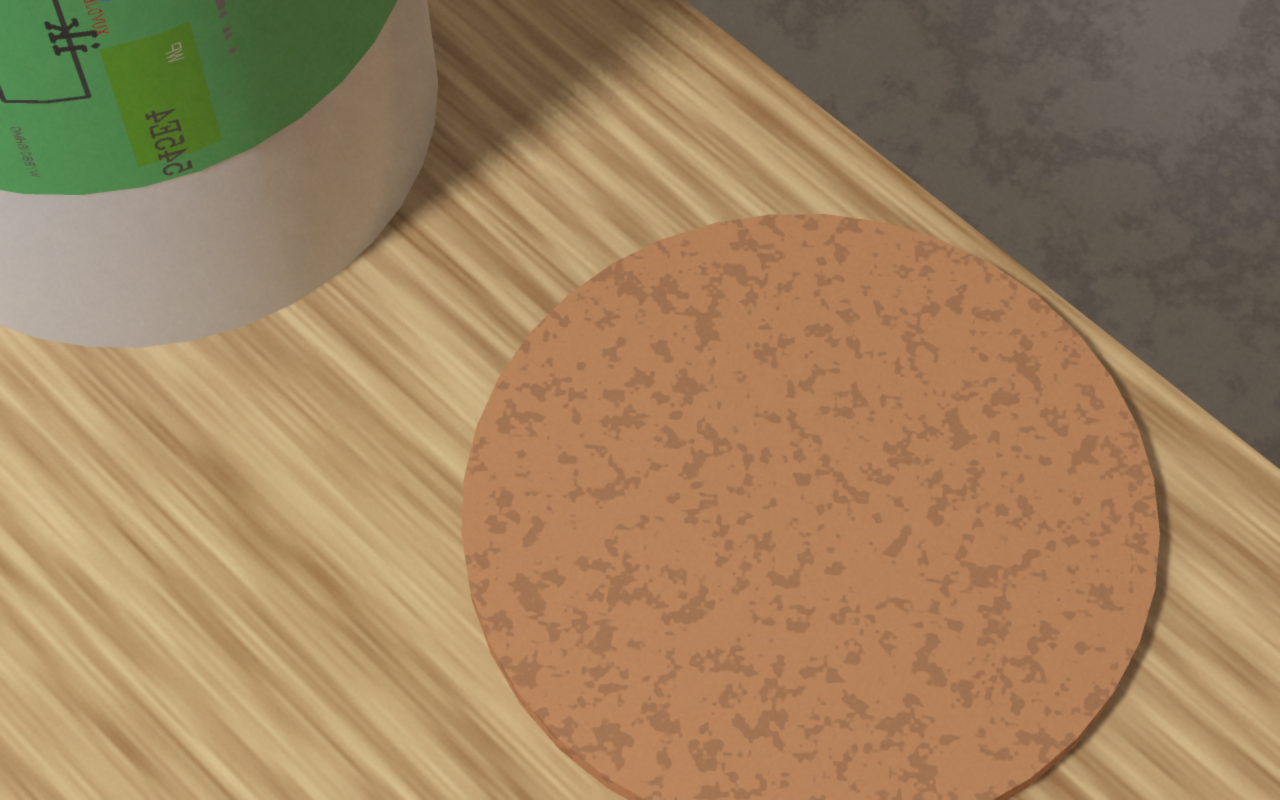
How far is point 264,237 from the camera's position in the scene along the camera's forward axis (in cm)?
33.6

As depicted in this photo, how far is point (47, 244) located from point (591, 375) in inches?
3.02

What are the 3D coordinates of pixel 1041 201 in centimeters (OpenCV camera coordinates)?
(24.4, -12.0, 147.3)

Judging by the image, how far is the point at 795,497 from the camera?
33.3cm

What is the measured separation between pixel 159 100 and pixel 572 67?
88 millimetres

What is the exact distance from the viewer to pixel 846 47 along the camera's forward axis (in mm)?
1529

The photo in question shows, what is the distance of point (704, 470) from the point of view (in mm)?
335

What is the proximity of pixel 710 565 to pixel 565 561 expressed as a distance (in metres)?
0.020

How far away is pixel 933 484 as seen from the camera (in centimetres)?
33.4

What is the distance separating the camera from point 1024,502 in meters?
0.333

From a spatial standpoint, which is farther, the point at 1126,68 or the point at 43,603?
the point at 1126,68

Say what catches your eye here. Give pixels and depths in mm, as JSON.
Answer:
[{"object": "coaster", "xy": [809, 520], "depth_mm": 332}]

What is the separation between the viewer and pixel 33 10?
11.08 inches

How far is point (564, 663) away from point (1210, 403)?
1137 mm

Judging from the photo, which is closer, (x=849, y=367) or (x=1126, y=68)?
(x=849, y=367)

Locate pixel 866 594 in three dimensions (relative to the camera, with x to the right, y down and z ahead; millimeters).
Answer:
(30, 26, 326)

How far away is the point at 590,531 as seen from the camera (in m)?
0.331

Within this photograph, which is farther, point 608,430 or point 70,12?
point 608,430
